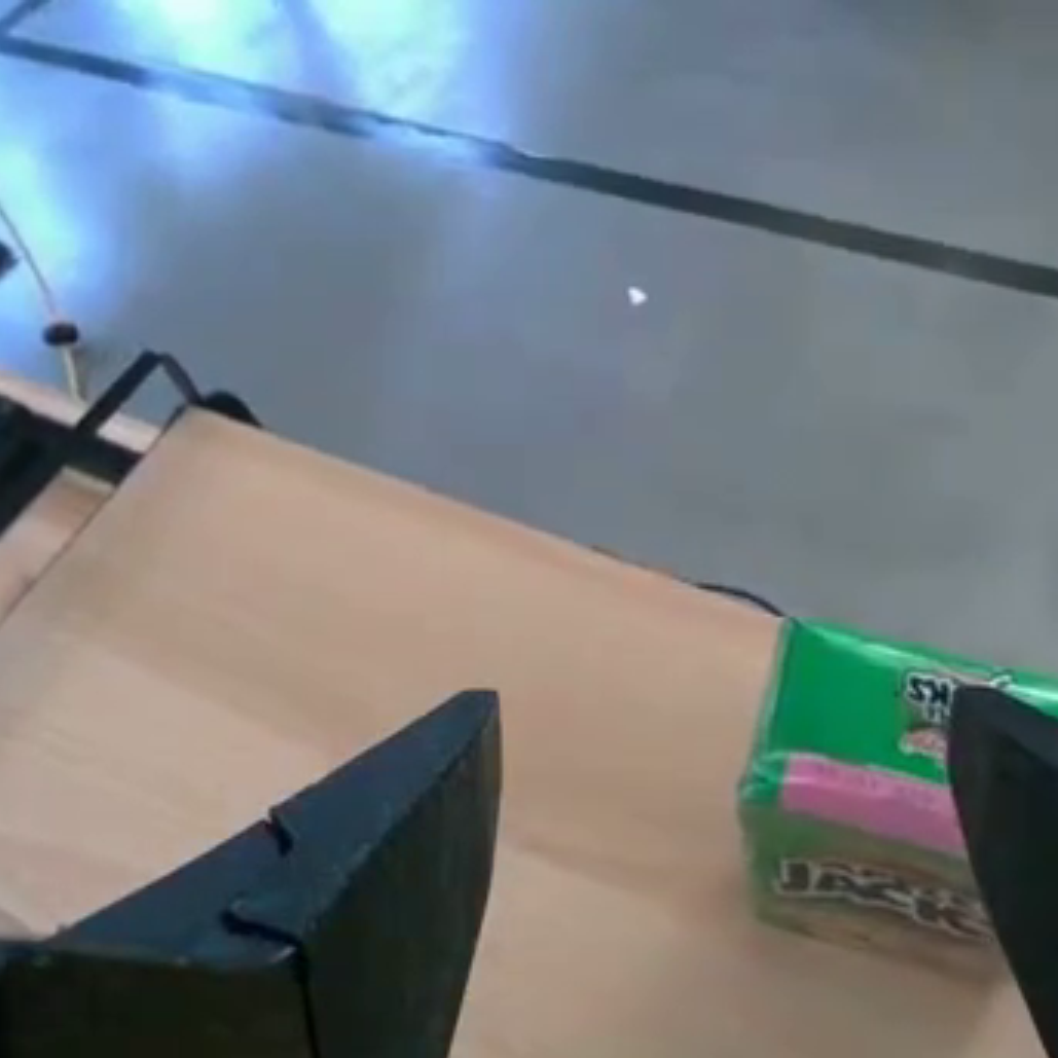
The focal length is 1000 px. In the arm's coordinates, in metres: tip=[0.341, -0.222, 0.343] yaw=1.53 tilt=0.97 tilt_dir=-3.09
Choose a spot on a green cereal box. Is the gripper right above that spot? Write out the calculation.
Green cereal box: pixel (859, 874)
Spot straight below the gripper: (786, 1041)
Offset right in the picture ~ 0.019 m
Offset up in the picture ~ 0.020 m
Picture right, in the arm's axes = (cos(yaw), sin(yaw)) = (cos(1.53), sin(1.53)) = (0.041, 0.999)
Picture up, in the arm's axes = (-sin(yaw), cos(yaw)) = (-0.999, 0.041)
Move = offset right * picture right + offset up * picture up = 0.019 * (0.041, 0.999) + 0.020 * (-0.999, 0.041) = (-0.019, 0.020) m
Target = tip + move = (0.341, -0.222) + (-0.019, 0.020) = (0.322, -0.202) m
Distance to move = sqrt((-0.019)**2 + 0.020**2) = 0.028 m
Lined up (within 0.02 m)? 0.028 >= 0.02, so no
